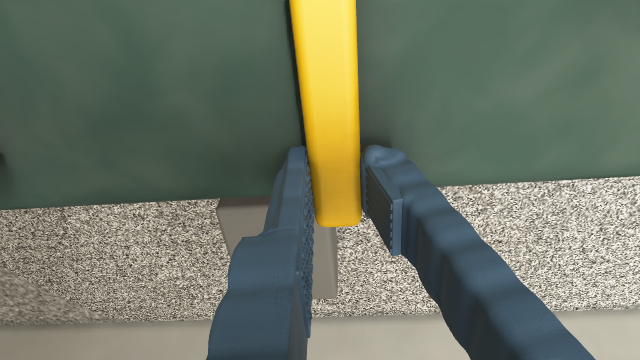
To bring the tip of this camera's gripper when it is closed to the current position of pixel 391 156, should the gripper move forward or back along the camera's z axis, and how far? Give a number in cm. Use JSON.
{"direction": "back", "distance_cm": 2.9}

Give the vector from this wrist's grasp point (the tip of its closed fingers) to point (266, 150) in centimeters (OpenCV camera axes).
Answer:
(-2.5, -1.3, -0.4)

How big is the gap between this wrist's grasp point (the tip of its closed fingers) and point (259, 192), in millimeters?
37

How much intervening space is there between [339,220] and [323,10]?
0.10 m

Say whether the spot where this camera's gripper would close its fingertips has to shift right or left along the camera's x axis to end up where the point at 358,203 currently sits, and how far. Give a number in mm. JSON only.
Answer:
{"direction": "right", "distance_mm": 24}

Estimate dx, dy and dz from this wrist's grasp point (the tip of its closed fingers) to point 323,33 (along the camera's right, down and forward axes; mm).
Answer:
(5, -54, -58)

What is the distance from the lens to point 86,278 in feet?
4.55

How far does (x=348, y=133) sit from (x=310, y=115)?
1.9 centimetres

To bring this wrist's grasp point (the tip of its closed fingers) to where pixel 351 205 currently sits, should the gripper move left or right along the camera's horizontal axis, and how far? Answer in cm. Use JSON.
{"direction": "right", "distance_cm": 2.0}

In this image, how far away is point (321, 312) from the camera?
1448 mm

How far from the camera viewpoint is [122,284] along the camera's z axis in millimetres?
1400

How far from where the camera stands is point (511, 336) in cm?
9.5

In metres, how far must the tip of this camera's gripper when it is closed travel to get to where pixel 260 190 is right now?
0.04

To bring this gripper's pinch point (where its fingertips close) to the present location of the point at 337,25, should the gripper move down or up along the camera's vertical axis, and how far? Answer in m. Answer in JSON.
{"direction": "up", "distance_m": 0.057}

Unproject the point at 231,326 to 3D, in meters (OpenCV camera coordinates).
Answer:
(-0.024, 0.040, 0.100)

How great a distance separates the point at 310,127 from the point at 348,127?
17 mm

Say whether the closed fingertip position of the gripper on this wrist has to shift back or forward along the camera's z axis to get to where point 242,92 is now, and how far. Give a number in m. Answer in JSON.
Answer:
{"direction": "back", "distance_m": 0.021}

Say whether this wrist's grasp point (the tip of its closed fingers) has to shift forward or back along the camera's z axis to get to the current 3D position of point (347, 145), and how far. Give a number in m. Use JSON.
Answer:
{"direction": "back", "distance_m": 0.030}

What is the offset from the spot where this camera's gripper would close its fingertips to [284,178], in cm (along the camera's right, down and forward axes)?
(-1.2, 0.2, -3.5)

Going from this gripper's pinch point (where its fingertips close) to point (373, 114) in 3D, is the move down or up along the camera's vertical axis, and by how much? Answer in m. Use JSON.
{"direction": "up", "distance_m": 0.030}
